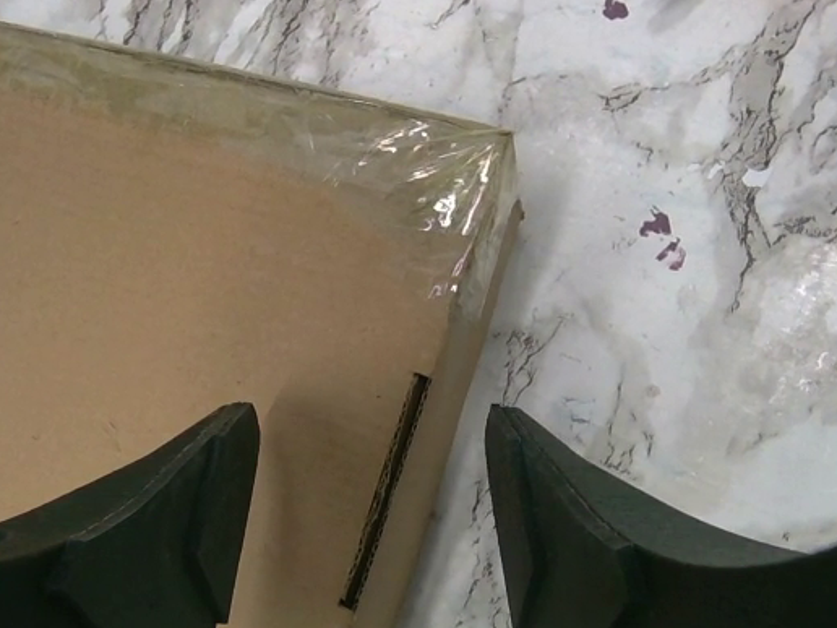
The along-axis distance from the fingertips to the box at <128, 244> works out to 2 in.
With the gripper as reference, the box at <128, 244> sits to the left.
